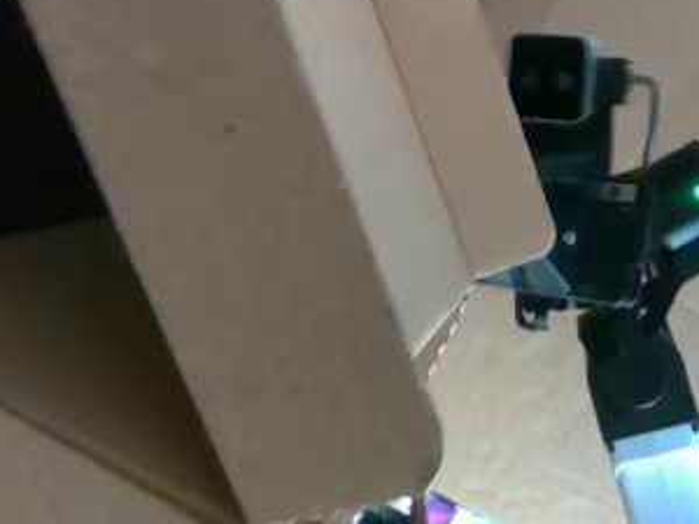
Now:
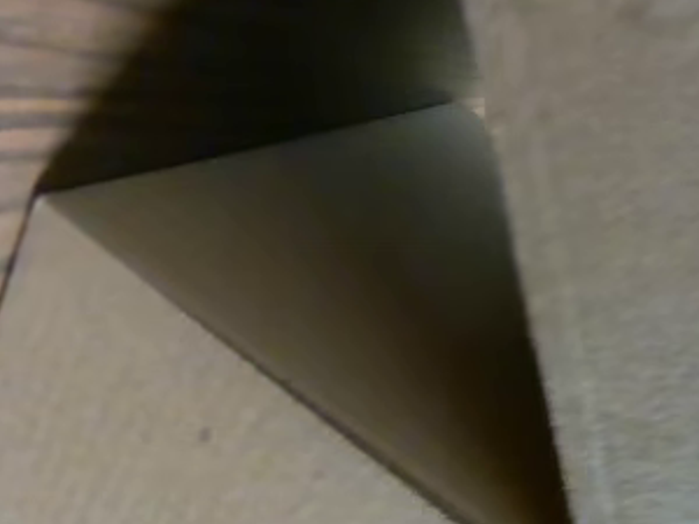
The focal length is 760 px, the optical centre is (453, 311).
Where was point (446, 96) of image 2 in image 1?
hidden
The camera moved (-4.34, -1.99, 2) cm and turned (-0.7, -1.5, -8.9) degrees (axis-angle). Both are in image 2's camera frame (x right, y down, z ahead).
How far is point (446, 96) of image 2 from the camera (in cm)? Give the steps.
Same point in image 1: hidden, so can't triangulate
Depth by eye ~ 27.5 cm
